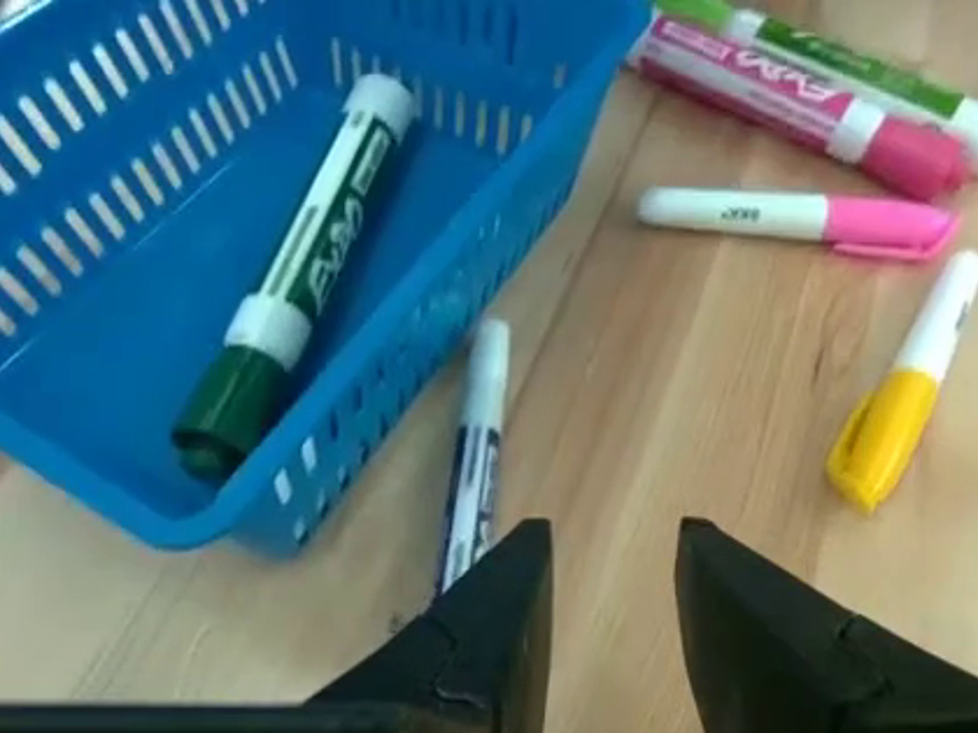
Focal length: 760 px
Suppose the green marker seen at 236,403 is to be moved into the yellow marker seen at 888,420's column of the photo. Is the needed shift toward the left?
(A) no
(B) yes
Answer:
A
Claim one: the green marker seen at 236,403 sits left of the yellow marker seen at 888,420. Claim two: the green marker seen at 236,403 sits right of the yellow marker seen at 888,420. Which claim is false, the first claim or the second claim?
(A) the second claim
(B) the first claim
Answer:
A
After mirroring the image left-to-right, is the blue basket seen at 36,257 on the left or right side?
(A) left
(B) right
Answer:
B
